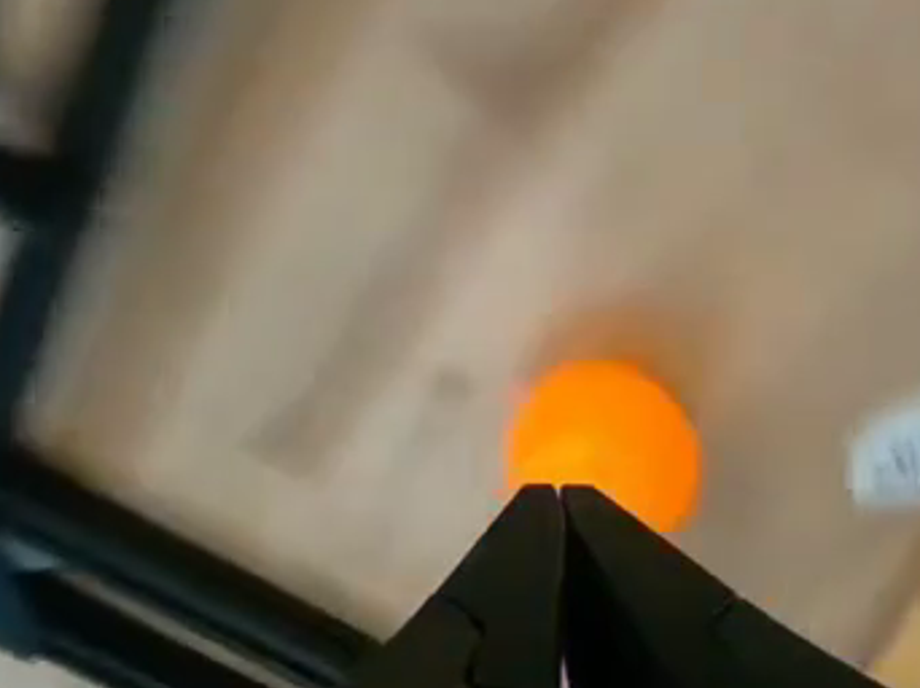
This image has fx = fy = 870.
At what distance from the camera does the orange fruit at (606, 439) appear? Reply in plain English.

It's roughly 22.6 centimetres from the lens.

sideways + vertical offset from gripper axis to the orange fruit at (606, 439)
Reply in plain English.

You'd move 1.9 centimetres right and 3.6 centimetres down.

